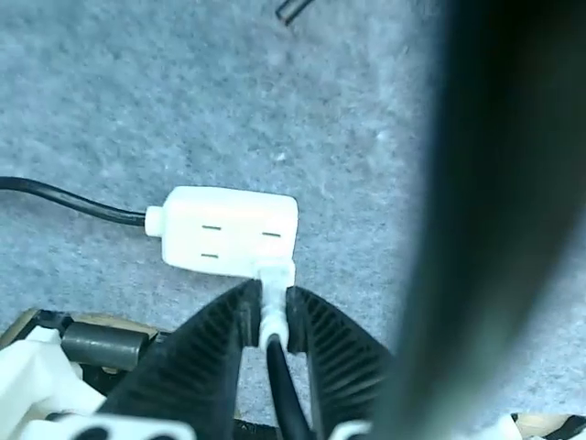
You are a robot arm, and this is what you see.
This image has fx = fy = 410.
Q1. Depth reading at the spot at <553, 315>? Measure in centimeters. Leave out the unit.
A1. 19.2

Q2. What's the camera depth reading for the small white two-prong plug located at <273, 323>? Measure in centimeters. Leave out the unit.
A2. 11.8

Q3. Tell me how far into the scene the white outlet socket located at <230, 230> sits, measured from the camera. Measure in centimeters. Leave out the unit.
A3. 15.2

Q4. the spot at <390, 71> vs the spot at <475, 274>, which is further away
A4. spot at <475, 274>

